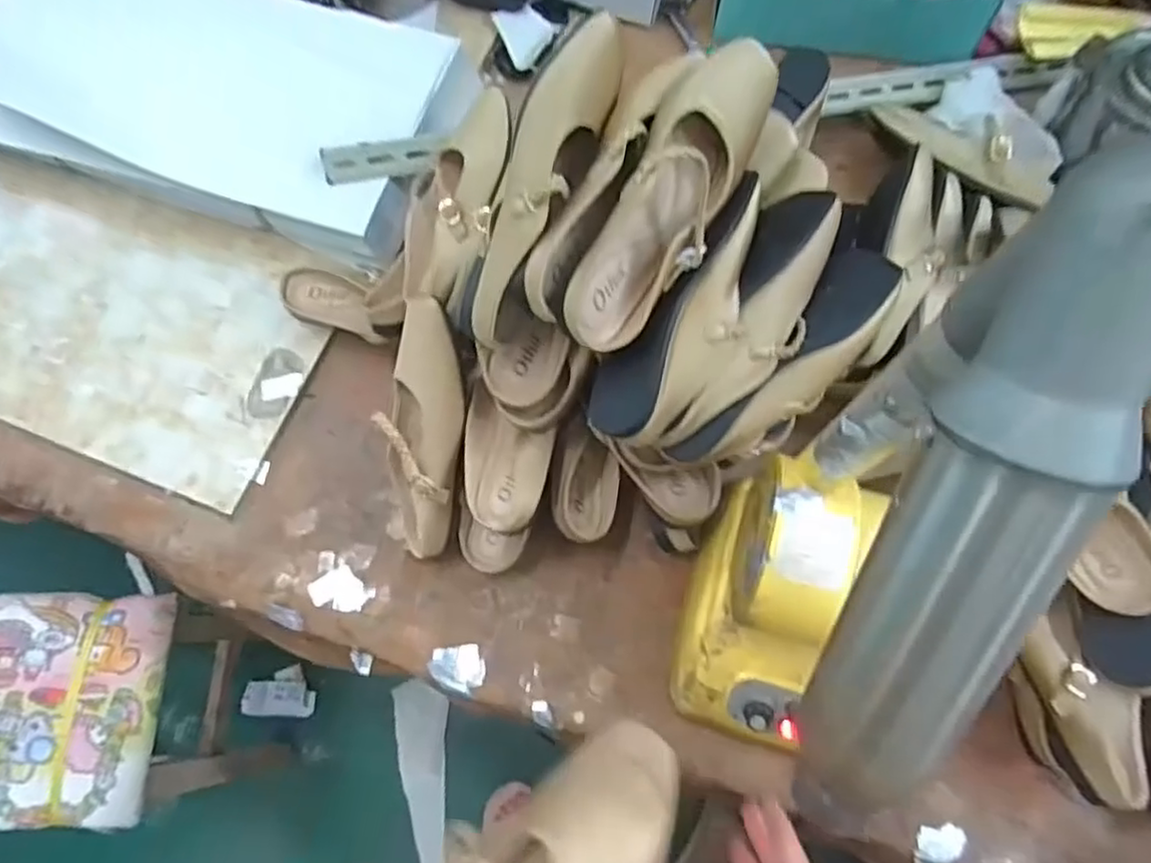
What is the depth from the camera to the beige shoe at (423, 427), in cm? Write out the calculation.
Edges: (438, 302), (406, 548)
Actual span across the view ≈ 21.0 cm
Span in the image = √((438 − 406)² + (548 − 302)²) = 248 px
Focal length ≈ 680 px
Depth = focal length × actual span ÷ span in the image = 680 × 21.0 ÷ 248 = 57.6 cm
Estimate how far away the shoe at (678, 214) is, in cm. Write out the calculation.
Edges: (751, 38), (593, 350)
Actual span across the view ≈ 22.9 cm
Span in the image = √((751 − 593)² + (350 − 38)²) = 350 px
Depth = focal length × actual span ÷ span in the image = 680 × 22.9 ÷ 350 = 44.5 cm
